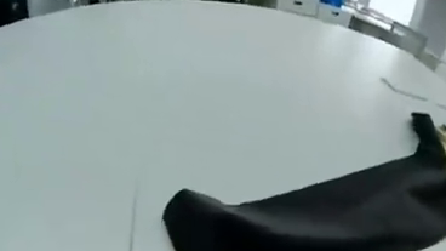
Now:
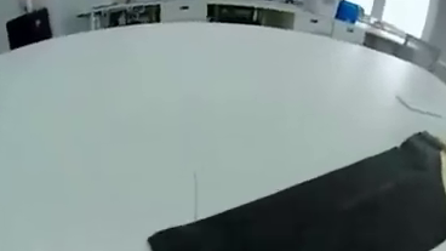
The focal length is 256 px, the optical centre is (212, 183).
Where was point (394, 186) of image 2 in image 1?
[386, 173]
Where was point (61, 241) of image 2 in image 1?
[9, 240]
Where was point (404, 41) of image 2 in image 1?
[390, 28]
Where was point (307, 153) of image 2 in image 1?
[288, 134]
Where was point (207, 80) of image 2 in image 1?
[180, 55]
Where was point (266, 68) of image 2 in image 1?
[245, 44]
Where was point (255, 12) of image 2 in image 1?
out of view
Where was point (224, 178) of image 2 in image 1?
[192, 163]
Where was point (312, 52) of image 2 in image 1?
[295, 31]
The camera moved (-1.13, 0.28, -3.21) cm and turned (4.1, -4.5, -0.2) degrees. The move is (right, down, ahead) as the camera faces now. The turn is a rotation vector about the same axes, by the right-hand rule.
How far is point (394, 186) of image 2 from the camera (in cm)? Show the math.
Match in image 1: (386, 173)
Lens distortion: too large to triangulate
Estimated depth ≈ 23.4 cm
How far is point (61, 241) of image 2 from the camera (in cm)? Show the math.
Match in image 1: (9, 240)
Lens distortion: too large to triangulate
Estimated depth ≈ 17.1 cm
